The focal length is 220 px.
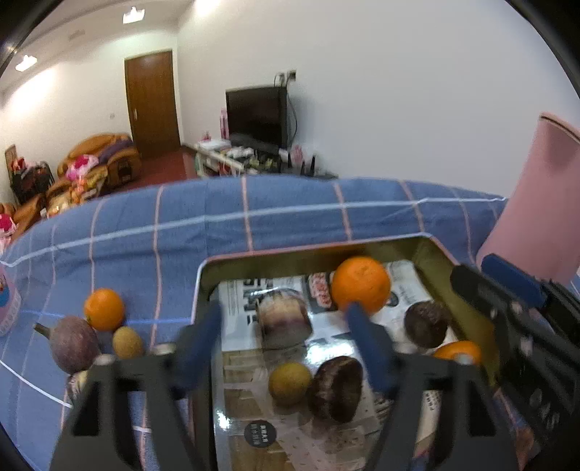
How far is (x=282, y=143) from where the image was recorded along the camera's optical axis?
1354 mm

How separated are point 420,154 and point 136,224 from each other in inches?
42.49

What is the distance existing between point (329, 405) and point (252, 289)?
0.108m

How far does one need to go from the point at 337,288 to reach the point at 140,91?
4443 mm

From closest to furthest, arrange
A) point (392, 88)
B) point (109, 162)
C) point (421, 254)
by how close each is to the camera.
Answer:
point (421, 254) < point (392, 88) < point (109, 162)

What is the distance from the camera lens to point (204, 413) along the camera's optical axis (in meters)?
0.092

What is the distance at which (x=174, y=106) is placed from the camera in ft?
10.307

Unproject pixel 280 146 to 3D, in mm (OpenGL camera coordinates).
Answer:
(-21, 680, -1378)

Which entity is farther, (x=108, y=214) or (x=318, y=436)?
(x=108, y=214)

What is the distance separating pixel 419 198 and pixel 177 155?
13.680ft

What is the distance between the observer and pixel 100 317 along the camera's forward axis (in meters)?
0.128

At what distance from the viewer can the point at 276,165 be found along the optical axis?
1.316 meters

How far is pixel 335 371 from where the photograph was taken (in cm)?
10.2

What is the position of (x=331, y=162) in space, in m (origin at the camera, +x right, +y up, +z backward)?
(0.293, 0.525, -1.275)

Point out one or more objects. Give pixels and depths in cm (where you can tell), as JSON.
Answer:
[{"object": "pink cylinder", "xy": [529, 203]}, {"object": "small yellow fruit", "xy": [127, 341], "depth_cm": 12.1}, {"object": "dark brown fruit", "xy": [339, 387], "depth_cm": 9.6}, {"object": "blue checked cloth", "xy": [290, 217], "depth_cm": 19.8}, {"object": "paper-lined tin box", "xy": [433, 250], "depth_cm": 17.2}, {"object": "small yellow-green fruit", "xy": [289, 383], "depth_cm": 10.7}]

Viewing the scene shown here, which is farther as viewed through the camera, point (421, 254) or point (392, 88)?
point (392, 88)

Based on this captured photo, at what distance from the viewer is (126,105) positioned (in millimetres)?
2511

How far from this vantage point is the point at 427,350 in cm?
12.2
